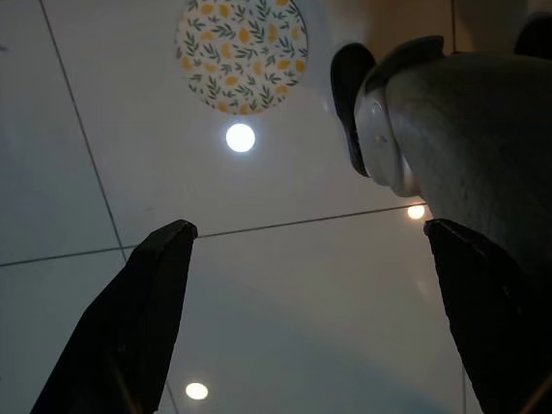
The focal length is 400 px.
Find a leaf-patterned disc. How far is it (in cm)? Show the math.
Pixel: (243, 44)
Edge pixels: (183, 70), (302, 18)
Apparent size = √((302 − 183)² + (70 − 18)²) = 130 px
True size ≈ 19.5 cm
Distance from the camera = focal length × true size ÷ apparent size = 400 × 19.5 ÷ 130 = 60.0 cm
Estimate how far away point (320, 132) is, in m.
0.63
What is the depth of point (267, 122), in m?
0.62
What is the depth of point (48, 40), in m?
0.59
